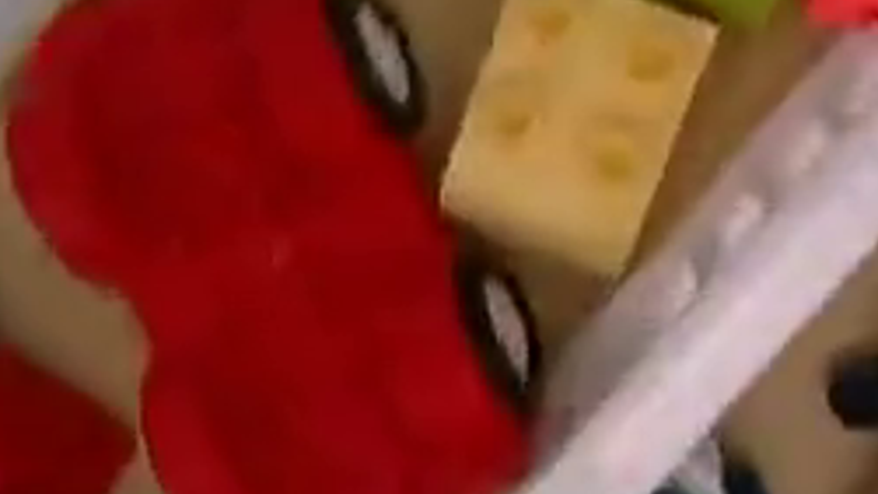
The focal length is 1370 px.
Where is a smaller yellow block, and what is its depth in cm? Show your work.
Position in the image: (592, 71)
Edges: (477, 81), (666, 155)
Apparent size = sqrt((666 - 477)^2 + (155 - 81)^2) = 203 px
Physical size: about 3.2 cm
Distance = focal length * physical size / apparent size = 1370 * 3.2 / 203 = 21.6 cm
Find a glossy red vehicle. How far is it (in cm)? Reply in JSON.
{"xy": [211, 117], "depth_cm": 21.1}
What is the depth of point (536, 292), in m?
0.235
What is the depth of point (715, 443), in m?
0.216
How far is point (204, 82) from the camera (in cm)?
21.0
